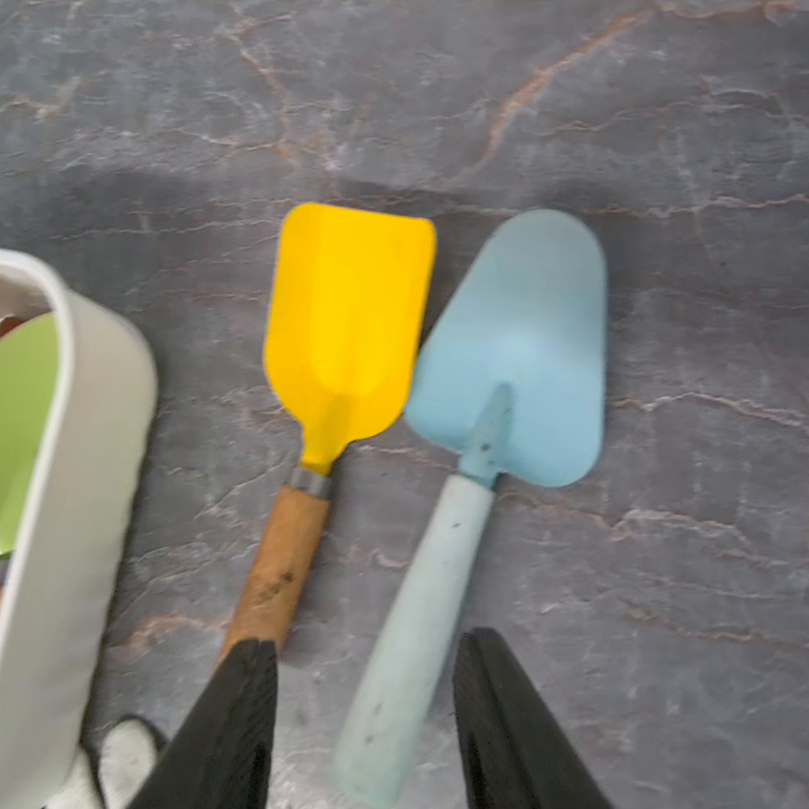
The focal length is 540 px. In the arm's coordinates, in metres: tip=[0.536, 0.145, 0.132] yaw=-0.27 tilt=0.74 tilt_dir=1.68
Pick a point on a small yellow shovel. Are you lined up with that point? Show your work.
Small yellow shovel: at (349, 314)
Going straight down, the gripper lands at: (459, 590)
Error right in the image ≈ -0.044 m
Error up in the image ≈ 0.098 m
Image right, in the arm's axes = (cos(yaw), sin(yaw)) = (cos(-0.27), sin(-0.27)) = (0.964, -0.267)
Image up, in the arm's axes = (-sin(yaw), cos(yaw)) = (0.267, 0.964)
Move = error right × image right + error up × image up = -0.044 × (0.964, -0.267) + 0.098 × (0.267, 0.964) = (-0.016, 0.106) m
New position = tip + move = (0.536, 0.145) + (-0.016, 0.106) = (0.520, 0.251) m
Distance to move = √((-0.016)² + 0.106²) = 0.107 m
Lined up (within 0.02 m)? 0.107 ≥ 0.02, so no
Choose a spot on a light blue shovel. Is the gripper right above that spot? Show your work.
Light blue shovel: at (516, 356)
Going straight down, the gripper lands at: (459, 590)
Error right in the image ≈ 0.023 m
Error up in the image ≈ 0.078 m
Image right, in the arm's axes = (cos(yaw), sin(yaw)) = (cos(-0.27), sin(-0.27)) = (0.964, -0.267)
Image up, in the arm's axes = (-sin(yaw), cos(yaw)) = (0.267, 0.964)
Move = error right × image right + error up × image up = 0.023 × (0.964, -0.267) + 0.078 × (0.267, 0.964) = (0.043, 0.069) m
New position = tip + move = (0.536, 0.145) + (0.043, 0.069) = (0.579, 0.214) m
Distance to move = √(0.043² + 0.069²) = 0.081 m
Lined up (within 0.02 m)? 0.081 ≥ 0.02, so no
